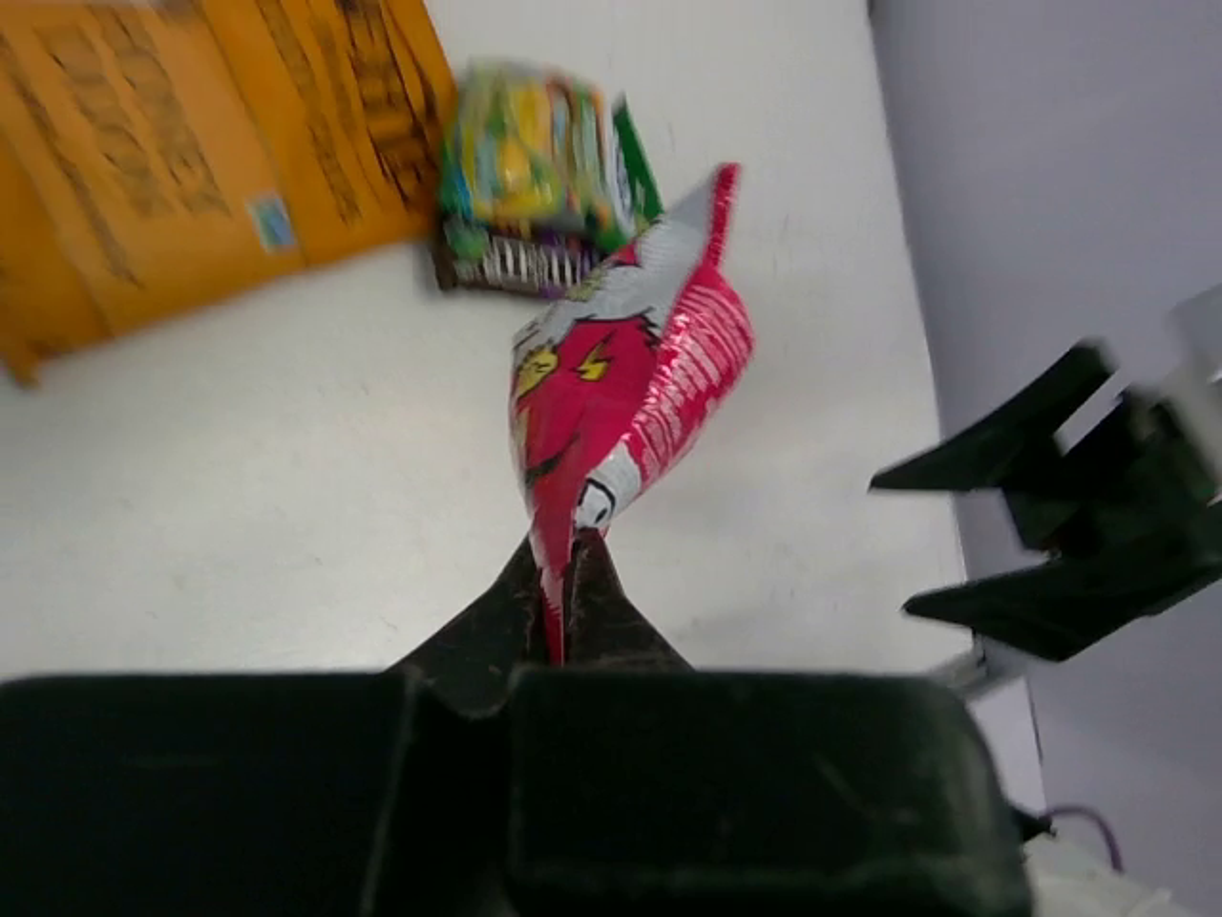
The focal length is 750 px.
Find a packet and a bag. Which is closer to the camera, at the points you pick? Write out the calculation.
Packet: at (625, 367), depth ≈ 11.7 cm
Bag: at (201, 151), depth ≈ 35.2 cm
Comparison: 11.7 < 35.2
Answer: packet
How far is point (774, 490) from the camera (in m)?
0.597
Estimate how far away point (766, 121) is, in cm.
63.5
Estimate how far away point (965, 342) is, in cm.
75.0
